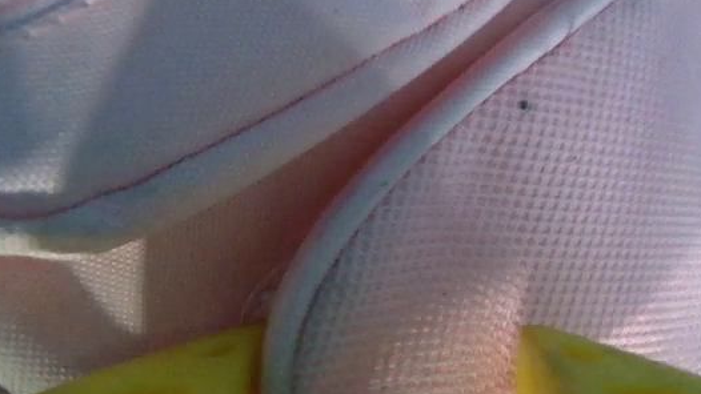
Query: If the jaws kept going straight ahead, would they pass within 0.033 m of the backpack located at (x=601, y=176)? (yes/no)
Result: no
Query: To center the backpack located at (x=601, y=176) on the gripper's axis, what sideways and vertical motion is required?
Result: The gripper should go 3.7 cm right and 2.9 cm up.
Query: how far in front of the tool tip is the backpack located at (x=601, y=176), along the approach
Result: 1.5 cm from the fingertips.
